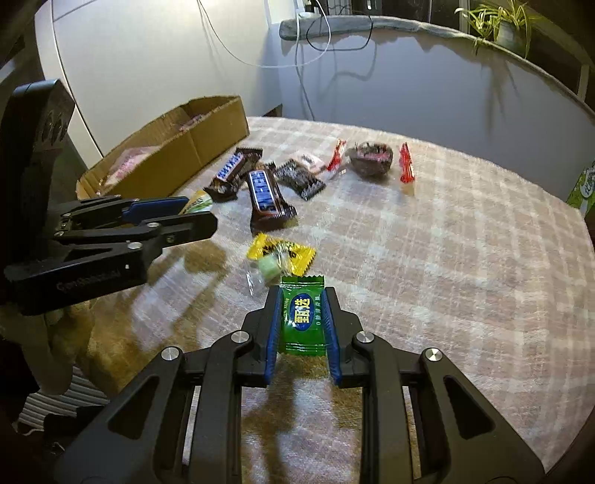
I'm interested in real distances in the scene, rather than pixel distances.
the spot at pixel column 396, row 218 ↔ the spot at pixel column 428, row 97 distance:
56.6 cm
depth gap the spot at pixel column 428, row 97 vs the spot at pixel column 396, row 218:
30.3 cm
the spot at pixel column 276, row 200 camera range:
19.5 cm
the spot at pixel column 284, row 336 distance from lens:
10.6 cm
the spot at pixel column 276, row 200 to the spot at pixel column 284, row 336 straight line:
12.1 cm
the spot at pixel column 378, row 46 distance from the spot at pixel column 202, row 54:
47.2 cm
